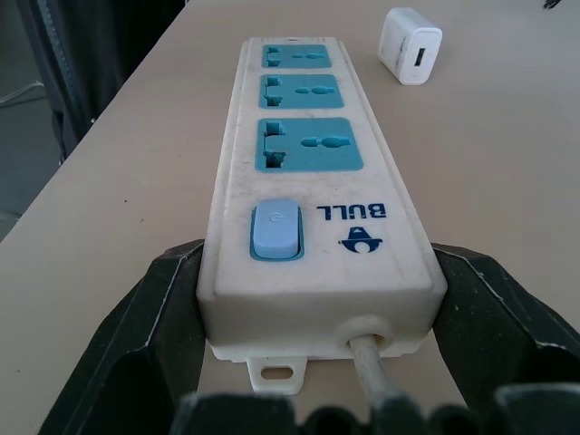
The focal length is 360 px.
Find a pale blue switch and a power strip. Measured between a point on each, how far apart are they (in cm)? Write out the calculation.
Pale blue switch: at (274, 231), depth ≈ 8.3 cm
Power strip: at (313, 213), depth ≈ 9.2 cm
Offset in the image plane ≈ 1.1 cm
Depth offset = 9.2 - 8.3 = 0.9 cm
Straight-line distance = √(offset in the image plane² + depth offset²) = √(1.1² + 0.9²) = 1.4 cm
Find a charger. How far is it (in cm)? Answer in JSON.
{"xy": [410, 46], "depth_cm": 22.5}
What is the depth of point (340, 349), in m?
0.087
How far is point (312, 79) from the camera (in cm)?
15.2
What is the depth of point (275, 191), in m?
0.097
